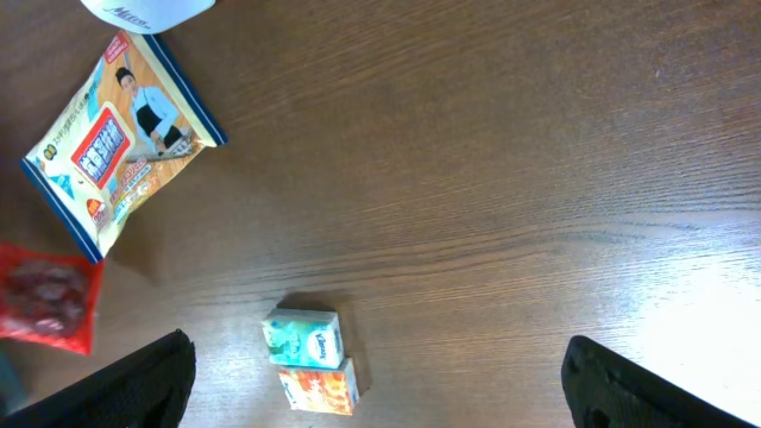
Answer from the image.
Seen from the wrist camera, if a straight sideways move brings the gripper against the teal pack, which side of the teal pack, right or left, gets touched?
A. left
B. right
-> B.
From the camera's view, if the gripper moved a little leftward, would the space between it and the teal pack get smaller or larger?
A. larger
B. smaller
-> B.
